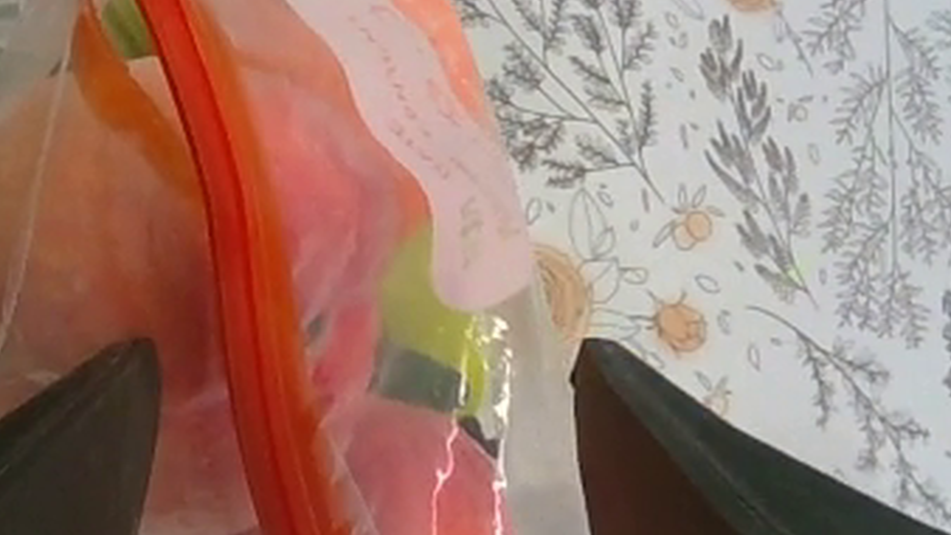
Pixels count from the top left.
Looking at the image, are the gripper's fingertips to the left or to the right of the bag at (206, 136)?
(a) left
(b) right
b
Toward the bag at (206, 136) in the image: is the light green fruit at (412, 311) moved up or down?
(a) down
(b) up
b
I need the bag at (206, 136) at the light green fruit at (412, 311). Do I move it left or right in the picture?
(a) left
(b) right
b
